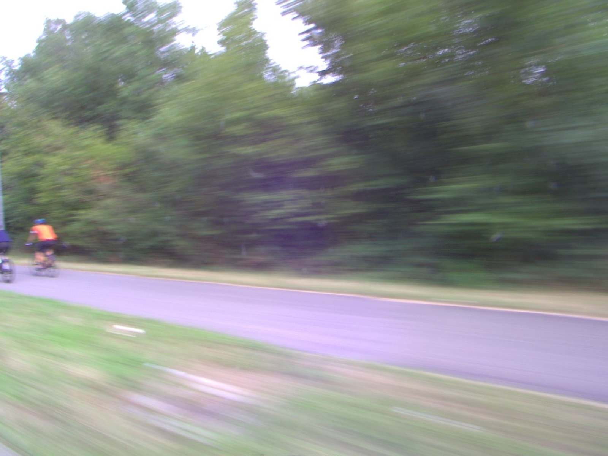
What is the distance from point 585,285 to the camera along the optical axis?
689 centimetres

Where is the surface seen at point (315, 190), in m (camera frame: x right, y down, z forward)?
(0.33, -1.00, 10.51)

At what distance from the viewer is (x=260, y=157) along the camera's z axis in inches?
379

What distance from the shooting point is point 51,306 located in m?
7.21

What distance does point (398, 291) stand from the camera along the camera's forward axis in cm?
688

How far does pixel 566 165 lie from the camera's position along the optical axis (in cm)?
778

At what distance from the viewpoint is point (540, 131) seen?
6858 mm

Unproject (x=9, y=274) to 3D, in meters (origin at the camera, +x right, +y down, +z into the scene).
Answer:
(-8.34, 1.25, 10.27)

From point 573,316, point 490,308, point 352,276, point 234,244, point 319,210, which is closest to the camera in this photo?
point 573,316

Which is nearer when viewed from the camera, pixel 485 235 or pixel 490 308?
pixel 490 308

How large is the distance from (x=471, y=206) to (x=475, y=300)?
1.82m

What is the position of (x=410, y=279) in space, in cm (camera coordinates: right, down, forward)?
(221, 102, 783)

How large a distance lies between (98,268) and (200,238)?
342 cm

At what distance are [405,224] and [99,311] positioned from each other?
923cm

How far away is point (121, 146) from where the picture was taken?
14.9 meters

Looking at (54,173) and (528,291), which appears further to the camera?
(54,173)

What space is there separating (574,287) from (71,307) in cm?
948

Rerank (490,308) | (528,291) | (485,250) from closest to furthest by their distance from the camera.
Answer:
(490,308), (528,291), (485,250)

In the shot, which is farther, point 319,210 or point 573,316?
point 319,210

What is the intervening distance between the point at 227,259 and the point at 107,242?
6.31m

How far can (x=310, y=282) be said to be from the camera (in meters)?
8.57

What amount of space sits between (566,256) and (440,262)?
93.4 inches

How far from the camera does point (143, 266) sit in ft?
39.9
